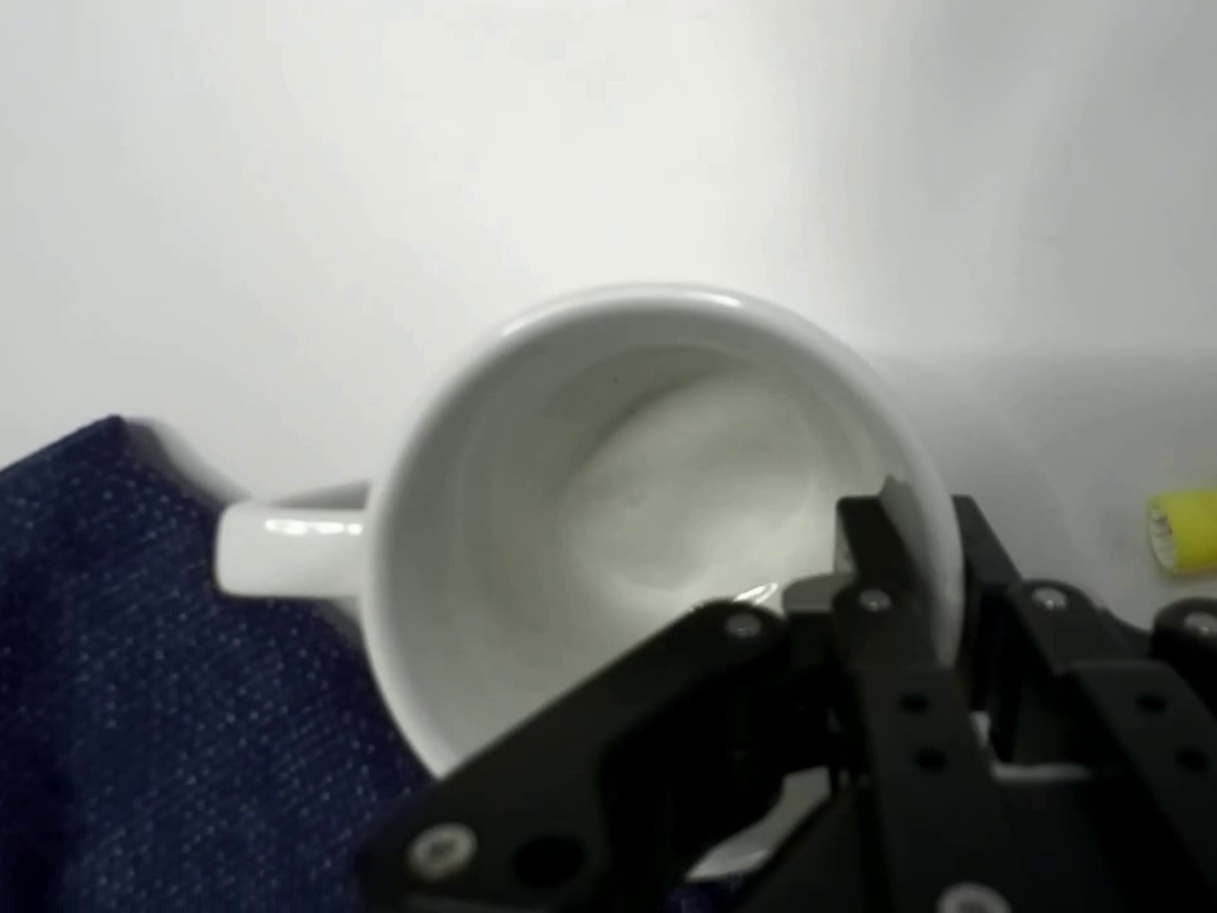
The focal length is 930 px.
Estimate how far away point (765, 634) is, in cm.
11.8
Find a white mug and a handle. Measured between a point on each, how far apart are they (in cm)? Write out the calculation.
White mug: at (640, 441), depth: about 21.5 cm
Handle: at (285, 547), depth: about 15.5 cm
Difference across the image: about 5.6 cm
Depth difference = 21.5 - 15.5 = 6.0 cm
Straight-line distance = sqrt(difference across the image^2 + depth difference^2) = sqrt(5.6^2 + 6.0^2) = 8.2 cm
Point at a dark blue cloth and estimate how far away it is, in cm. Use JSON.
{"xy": [166, 762], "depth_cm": 21.1}
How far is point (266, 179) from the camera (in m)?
0.224
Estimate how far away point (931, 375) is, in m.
0.224
